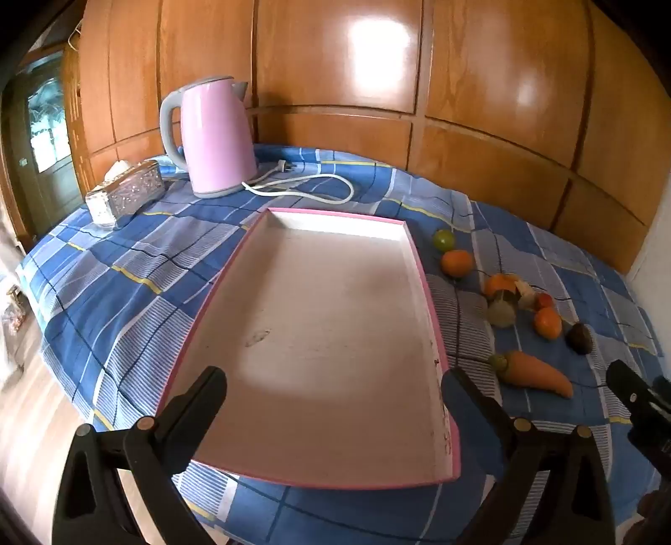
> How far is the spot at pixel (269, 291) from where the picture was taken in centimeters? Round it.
Approximately 25 cm.
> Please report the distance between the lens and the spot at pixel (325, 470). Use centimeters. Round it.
About 13 cm.
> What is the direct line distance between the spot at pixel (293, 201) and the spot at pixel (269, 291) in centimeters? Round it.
It's about 22 cm.
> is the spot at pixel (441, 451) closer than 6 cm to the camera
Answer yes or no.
no
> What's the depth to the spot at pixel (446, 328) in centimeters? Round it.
That's 23 cm.
